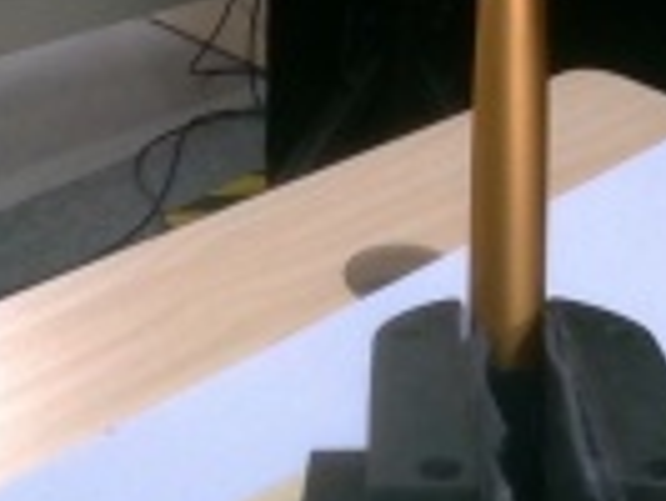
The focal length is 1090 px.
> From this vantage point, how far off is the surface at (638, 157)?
around 0.49 meters
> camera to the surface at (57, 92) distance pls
around 1.87 meters
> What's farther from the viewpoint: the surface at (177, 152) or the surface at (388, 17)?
the surface at (177, 152)
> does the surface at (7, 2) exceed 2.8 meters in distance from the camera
no
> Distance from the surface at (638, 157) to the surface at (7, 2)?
around 1.20 meters
